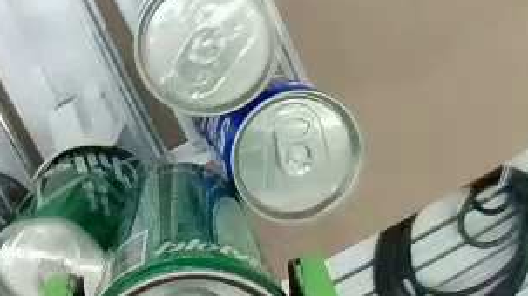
Does the blue can @ (288, 152) fit in 12 cm of space side to side? Return a boolean.
Answer:
true
